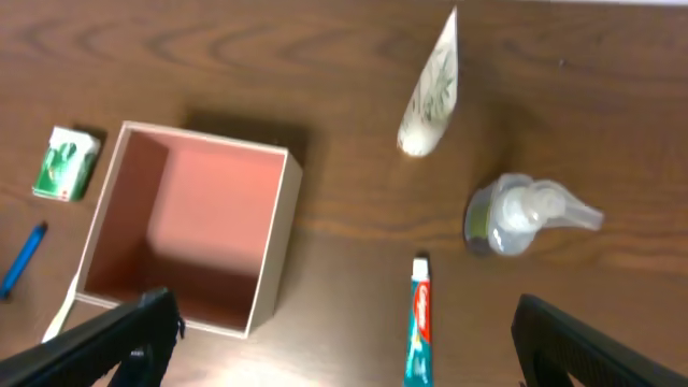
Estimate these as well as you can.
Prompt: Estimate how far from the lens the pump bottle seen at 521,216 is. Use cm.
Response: Approximately 28.9 cm

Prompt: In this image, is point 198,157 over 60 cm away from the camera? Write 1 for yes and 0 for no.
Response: 0

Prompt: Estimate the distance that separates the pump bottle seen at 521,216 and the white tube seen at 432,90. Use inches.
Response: Approximately 5.0 in

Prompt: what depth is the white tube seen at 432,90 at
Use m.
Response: Approximately 0.280 m

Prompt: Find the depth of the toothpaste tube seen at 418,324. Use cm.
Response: Approximately 39.6 cm

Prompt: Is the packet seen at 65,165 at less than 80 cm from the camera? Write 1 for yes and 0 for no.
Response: 1

